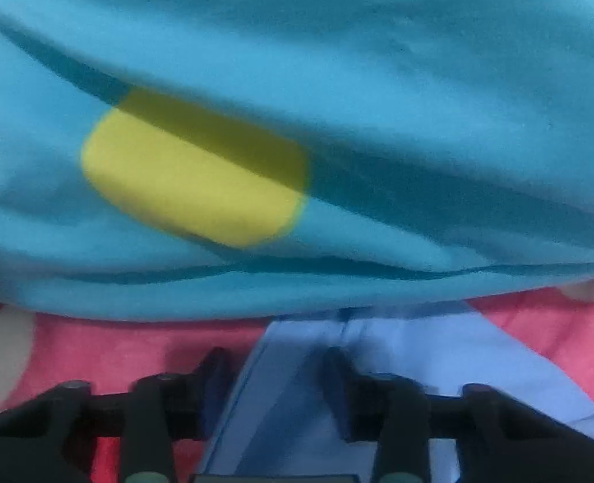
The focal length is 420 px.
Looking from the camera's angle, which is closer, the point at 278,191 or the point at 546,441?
the point at 546,441

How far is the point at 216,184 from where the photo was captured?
0.098 meters

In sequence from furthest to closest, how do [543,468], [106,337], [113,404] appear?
1. [106,337]
2. [113,404]
3. [543,468]

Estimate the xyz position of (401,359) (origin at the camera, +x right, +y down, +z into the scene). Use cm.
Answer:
(3.9, 4.4, 15.7)

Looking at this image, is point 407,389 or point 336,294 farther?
point 336,294

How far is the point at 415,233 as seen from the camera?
0.355ft

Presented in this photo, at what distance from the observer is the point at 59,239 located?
4.34 inches

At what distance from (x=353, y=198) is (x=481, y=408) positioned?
56 millimetres

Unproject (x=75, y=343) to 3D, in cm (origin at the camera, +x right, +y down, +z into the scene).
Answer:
(-9.4, 4.3, 16.5)

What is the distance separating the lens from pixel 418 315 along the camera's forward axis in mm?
164

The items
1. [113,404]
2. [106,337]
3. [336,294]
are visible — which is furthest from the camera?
[106,337]

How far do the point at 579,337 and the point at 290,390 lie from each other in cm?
13.2

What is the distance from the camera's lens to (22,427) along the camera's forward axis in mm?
68

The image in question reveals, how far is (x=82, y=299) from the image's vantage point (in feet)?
0.442

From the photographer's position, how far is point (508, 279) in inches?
4.82

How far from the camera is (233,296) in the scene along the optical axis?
13.3 cm

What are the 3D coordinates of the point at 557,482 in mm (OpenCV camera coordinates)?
(40, 36, 49)

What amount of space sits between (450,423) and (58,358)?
0.157m

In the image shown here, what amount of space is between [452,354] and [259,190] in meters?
0.105

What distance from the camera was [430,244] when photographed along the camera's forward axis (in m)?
0.110

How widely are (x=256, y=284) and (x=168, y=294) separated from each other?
0.029 metres

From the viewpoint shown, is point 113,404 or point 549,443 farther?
point 113,404

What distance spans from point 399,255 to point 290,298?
0.038 meters
